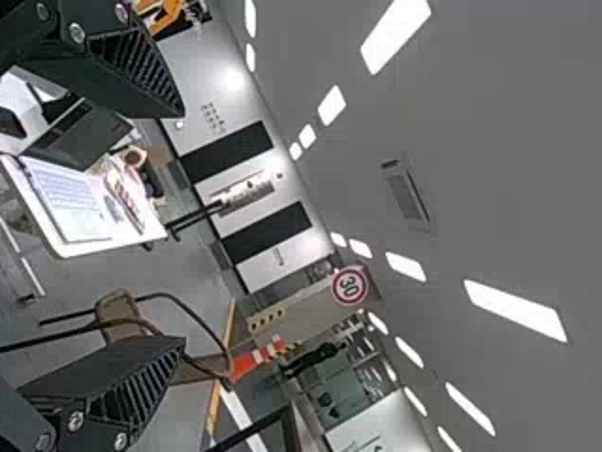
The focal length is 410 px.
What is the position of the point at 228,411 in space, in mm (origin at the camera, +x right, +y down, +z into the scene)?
(-746, 1934, 4321)

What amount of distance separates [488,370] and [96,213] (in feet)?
14.936

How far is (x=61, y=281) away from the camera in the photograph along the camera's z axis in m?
2.472

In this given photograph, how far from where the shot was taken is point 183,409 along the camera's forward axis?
3280 millimetres

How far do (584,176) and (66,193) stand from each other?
89.50 inches

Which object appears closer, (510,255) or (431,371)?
(510,255)

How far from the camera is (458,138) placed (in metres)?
2.961

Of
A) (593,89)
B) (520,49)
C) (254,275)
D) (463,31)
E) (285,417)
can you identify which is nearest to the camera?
(285,417)

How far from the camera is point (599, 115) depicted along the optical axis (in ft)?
5.748

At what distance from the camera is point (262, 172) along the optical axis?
405.14 inches

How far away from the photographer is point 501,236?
3.021 metres

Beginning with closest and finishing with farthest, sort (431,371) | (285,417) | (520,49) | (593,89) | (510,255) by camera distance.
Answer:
(285,417) < (593,89) < (520,49) < (510,255) < (431,371)

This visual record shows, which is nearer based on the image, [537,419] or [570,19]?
[570,19]

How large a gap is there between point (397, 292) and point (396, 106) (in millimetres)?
3874

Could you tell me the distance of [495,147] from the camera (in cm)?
258.9

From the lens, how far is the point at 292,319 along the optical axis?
815.1cm

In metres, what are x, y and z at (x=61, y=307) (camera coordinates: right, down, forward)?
(-1.298, 0.446, 2.316)

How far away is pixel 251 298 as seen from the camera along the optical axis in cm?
1048.8

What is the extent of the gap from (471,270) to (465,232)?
1.491 ft

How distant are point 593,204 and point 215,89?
9.258 metres

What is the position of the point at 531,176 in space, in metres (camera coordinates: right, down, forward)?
(1.402, -0.304, 2.374)

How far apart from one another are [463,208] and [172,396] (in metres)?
2.784

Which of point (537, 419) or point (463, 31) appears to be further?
point (537, 419)
